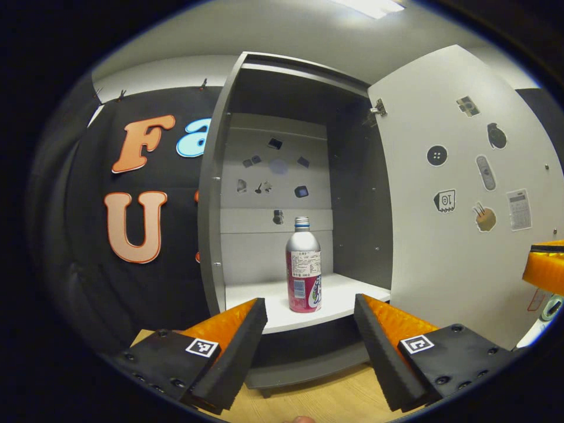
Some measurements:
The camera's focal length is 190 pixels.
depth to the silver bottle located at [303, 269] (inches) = 12.5
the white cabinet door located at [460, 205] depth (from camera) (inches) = 7.8
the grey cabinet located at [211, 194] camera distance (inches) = 10.1
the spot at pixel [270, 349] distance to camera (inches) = 15.6
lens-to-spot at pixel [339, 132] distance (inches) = 22.4
